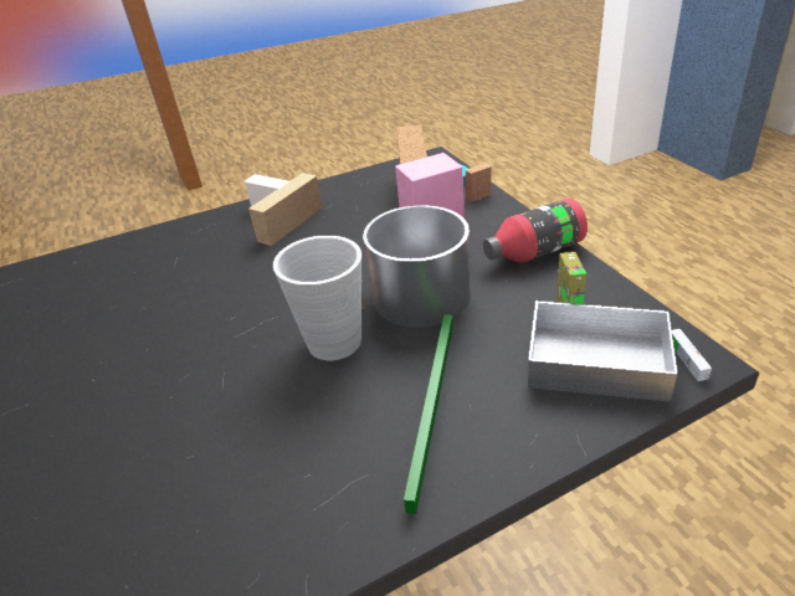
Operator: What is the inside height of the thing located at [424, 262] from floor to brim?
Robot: 9.9 centimeters.
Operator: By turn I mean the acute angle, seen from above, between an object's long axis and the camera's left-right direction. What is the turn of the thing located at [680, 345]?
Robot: 81°.
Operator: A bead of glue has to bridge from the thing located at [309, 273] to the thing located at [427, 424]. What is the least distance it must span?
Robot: 9.7 centimeters.
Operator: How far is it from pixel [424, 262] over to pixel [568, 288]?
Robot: 17.6 centimeters.
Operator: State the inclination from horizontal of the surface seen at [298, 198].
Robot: 89°.
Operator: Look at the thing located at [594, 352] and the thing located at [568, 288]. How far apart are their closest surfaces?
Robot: 0.6 centimeters.
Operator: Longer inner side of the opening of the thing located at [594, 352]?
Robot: 15.1 centimeters.
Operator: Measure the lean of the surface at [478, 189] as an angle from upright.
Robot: 0°.
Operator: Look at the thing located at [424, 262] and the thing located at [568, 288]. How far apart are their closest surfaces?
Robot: 11.4 centimeters.
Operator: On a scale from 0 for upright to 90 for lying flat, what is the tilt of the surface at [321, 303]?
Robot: 7°.
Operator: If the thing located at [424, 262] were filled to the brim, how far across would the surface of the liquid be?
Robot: 12.5 centimeters.
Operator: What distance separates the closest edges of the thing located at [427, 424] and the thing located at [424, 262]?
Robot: 0.9 centimeters.
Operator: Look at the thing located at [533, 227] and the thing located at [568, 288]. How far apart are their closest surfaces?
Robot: 8.3 centimeters.
